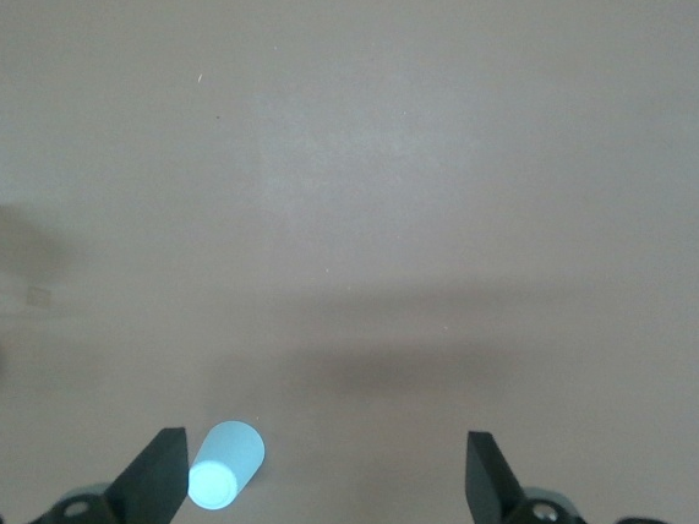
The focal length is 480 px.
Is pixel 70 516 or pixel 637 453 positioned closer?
pixel 70 516

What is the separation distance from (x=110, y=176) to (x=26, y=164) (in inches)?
4.03

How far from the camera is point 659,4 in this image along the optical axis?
506 millimetres

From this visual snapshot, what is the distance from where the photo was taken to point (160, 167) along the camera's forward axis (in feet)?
1.829

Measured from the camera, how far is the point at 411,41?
0.526 meters

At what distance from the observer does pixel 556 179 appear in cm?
53.2

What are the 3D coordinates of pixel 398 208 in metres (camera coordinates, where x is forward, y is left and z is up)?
(0.546, -0.057, 0.061)

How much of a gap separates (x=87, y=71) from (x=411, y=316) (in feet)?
1.540

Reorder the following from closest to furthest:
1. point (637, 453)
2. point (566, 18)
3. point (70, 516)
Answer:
point (70, 516)
point (566, 18)
point (637, 453)

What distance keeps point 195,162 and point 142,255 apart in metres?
0.128

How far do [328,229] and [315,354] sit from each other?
151mm

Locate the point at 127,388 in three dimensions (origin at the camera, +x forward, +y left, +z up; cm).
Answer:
(58.9, 27.4, -15.7)

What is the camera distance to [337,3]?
0.527 metres

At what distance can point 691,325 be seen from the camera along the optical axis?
0.539 metres

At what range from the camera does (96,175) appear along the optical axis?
0.563 metres

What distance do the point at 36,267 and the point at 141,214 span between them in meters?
0.148

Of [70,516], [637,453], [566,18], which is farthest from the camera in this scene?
[637,453]

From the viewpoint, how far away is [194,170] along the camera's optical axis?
0.556m

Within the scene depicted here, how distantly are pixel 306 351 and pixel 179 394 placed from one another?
169 mm

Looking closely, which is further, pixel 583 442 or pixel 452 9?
pixel 583 442

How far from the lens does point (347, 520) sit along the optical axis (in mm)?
591

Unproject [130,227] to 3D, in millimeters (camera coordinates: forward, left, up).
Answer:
(567, 259, 41)
